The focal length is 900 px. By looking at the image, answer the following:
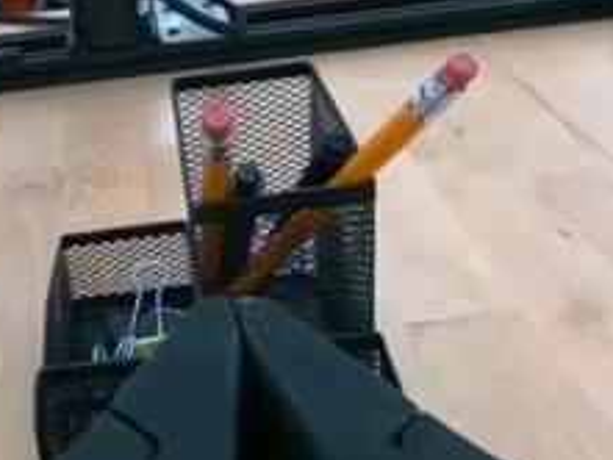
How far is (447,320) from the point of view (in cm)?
36.4

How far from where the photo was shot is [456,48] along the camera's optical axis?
61.3cm

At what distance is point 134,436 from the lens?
7.0 centimetres

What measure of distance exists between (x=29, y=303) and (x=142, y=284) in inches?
2.32

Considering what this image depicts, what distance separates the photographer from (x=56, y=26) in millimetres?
631

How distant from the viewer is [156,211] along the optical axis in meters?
0.44

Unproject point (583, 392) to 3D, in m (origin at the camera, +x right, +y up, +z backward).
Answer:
(0.091, -0.054, -0.330)

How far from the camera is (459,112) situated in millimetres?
527

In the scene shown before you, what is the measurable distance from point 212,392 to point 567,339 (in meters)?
0.29

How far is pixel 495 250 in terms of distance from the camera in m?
0.40

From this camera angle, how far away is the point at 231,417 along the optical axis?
0.250 feet

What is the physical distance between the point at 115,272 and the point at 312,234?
0.339 feet

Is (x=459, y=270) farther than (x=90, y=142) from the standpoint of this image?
No

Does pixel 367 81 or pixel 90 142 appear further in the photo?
pixel 367 81

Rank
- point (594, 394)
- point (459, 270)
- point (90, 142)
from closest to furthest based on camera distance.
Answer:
1. point (594, 394)
2. point (459, 270)
3. point (90, 142)

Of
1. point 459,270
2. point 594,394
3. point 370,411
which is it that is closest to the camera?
point 370,411

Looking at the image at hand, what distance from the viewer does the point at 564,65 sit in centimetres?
57.7

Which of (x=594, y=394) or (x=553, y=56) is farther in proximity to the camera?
(x=553, y=56)

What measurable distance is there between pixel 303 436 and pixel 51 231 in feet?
1.23

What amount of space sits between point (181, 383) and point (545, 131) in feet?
1.47

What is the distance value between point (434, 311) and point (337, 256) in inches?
3.54

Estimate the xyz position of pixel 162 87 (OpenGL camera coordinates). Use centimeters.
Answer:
(-9.4, 9.2, -57.4)

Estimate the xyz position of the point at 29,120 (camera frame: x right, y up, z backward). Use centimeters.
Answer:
(-17.2, 6.8, -53.9)
